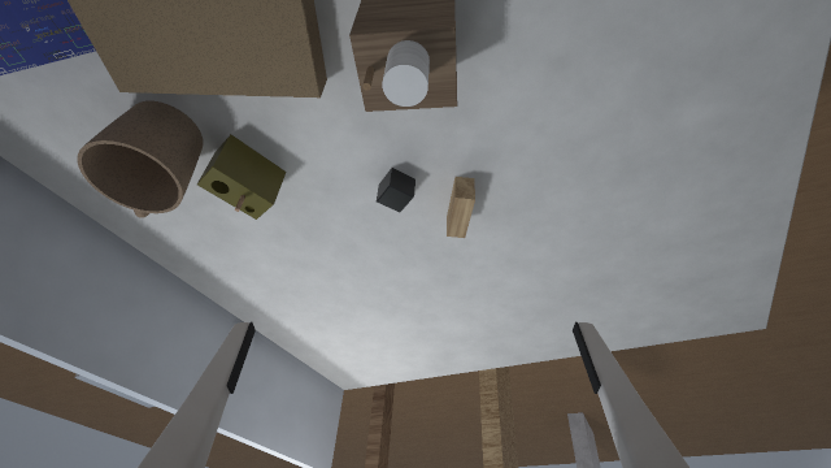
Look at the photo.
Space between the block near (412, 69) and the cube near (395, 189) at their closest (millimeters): 115
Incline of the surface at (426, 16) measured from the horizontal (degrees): 90
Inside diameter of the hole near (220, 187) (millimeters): 18
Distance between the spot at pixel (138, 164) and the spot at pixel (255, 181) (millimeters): 129
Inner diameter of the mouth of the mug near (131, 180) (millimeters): 85
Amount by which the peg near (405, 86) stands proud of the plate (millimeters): 35
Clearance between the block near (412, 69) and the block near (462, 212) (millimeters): 133
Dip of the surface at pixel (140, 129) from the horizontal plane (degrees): 84
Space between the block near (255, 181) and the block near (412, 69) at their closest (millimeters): 169
